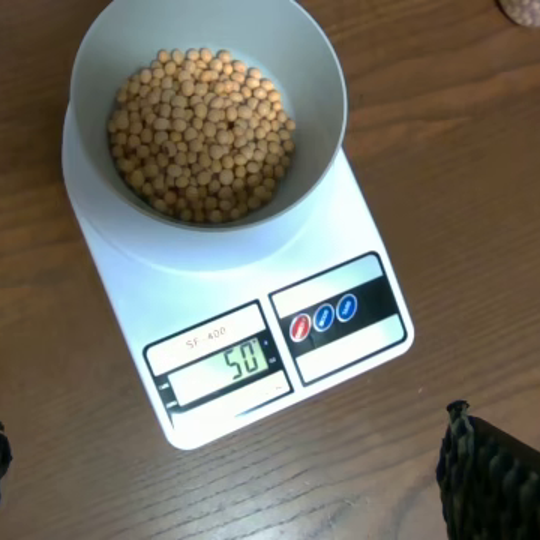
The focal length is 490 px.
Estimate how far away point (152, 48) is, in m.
0.241
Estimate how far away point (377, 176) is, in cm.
30.3
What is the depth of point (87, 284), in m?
0.277
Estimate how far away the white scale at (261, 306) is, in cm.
27.1
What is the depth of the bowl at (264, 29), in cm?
21.3
